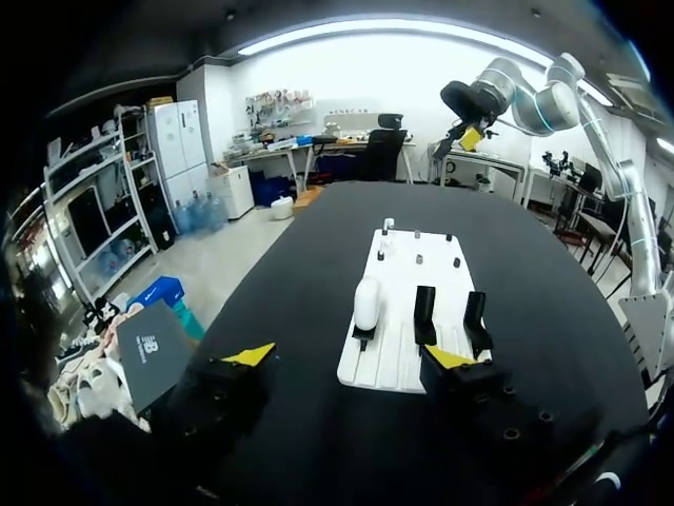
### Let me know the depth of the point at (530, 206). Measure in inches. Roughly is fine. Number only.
101

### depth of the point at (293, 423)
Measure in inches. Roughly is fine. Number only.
6

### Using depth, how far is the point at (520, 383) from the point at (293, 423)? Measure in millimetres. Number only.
234

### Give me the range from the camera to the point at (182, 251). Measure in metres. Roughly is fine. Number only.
2.00

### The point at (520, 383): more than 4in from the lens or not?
Yes

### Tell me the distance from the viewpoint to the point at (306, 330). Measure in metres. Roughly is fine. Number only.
0.25

